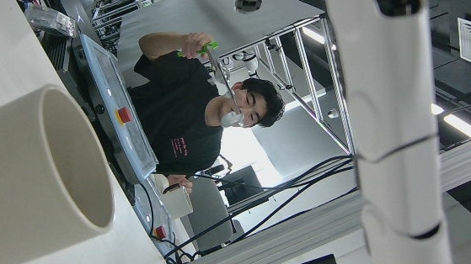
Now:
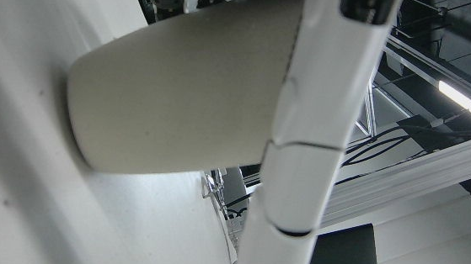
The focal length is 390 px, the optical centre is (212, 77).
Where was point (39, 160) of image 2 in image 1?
out of view
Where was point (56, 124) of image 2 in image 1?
out of view
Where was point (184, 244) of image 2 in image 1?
out of view
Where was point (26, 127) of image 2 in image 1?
out of view
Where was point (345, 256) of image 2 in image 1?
out of view
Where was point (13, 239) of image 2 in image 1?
out of view
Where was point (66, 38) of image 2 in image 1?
out of view
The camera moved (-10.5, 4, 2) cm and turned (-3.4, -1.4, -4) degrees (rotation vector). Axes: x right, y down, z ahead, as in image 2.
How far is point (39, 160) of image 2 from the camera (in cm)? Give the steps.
In image 1: out of view, so can't triangulate
Depth by eye: about 13.3 cm
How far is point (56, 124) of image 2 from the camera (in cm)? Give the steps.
In image 1: out of view, so can't triangulate
Depth by eye: about 15.4 cm
